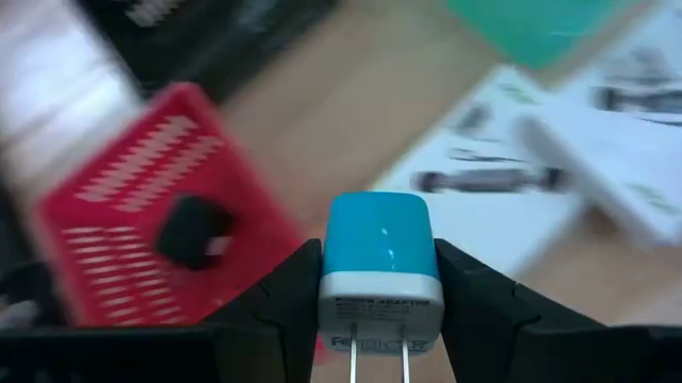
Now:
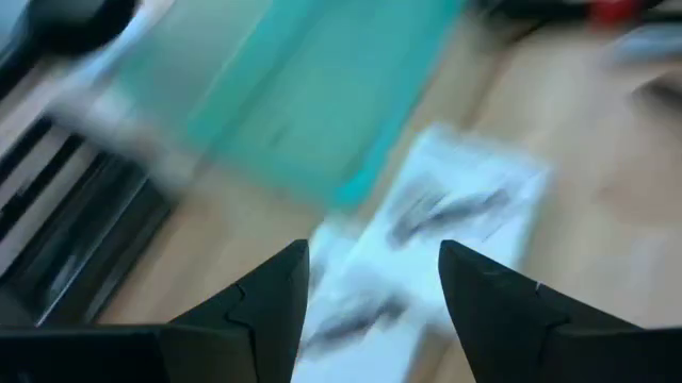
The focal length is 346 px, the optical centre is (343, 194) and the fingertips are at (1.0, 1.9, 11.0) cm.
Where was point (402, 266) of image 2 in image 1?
[598, 139]
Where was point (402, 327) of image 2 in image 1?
[558, 197]
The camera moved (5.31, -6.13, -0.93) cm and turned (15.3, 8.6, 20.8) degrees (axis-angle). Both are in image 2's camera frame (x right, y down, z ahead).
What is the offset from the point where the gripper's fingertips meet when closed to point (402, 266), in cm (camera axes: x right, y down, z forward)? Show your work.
In image 1: (598, 139)
Lens distortion: small
Corrected for the turn = (598, 139) rotated by (-15.3, -8.6, -20.8) degrees = (504, 163)
Parallax in y = 163 - 266 = -103 px
Pixels from centre = 163 - 194 = -31 px
Depth = (focal length * move down - pixels from centre * move ahead) / parallax = (346 * (-6.13) - (-31) * (-0.93)) / (-103) = (-2120.98 - 28.83) / (-103) = -2149.81 / (-103) = 20.9 cm
Right of the camera = (x - centre x) * depth / focal length = (402 - 343) * 20.9 / 346 = 3.6 cm
Down from the camera = (y - centre y) * depth / focal length = (266 - 194) * 20.9 / 346 = 4.3 cm
Offset = (right, down, depth) - fingertips = (3.6, 4.3, 20.9) - (1.0, 1.9, 11.0) = (2.6, 2.4, 9.9) cm
Is that point where the fingertips would close? no
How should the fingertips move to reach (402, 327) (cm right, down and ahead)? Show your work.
In image 1: (558, 197)
Lens distortion: small
Corrected for the turn = (558, 197) rotated by (-15.3, -8.6, -20.8) degrees = (498, 222)
Parallax in y = 222 - 327 = -105 px
Pixels from centre = 222 - 194 = 28 px
Depth = (focal length * move down - pixels from centre * move ahead) / parallax = (346 * (-6.13) - 28 * (-0.93)) / (-105) = (-2120.98 - (-26.04)) / (-105) = -2094.94 / (-105) = 20.0 cm
Right of the camera = (x - centre x) * depth / focal length = (402 - 343) * 20.0 / 346 = 3.4 cm
Down from the camera = (y - centre y) * depth / focal length = (327 - 194) * 20.0 / 346 = 7.7 cm
Offset = (right, down, depth) - fingertips = (3.4, 7.7, 20.0) - (1.0, 1.9, 11.0) = (2.4, 5.8, 9.0) cm
Is that point where the fingertips would close? no
